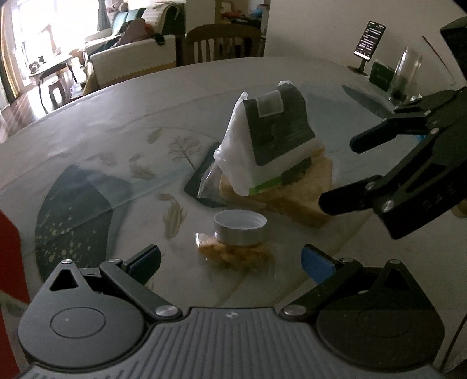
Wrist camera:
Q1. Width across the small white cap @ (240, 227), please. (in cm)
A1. 3.8 centimeters

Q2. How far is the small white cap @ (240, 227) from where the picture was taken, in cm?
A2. 15.1 centimeters

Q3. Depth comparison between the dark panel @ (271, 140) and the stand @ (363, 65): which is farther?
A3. the stand

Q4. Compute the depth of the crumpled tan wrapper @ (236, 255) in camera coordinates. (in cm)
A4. 15.2 centimeters

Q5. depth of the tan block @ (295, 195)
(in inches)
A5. 7.0 inches

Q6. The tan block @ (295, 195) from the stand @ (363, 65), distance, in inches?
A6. 28.2 inches

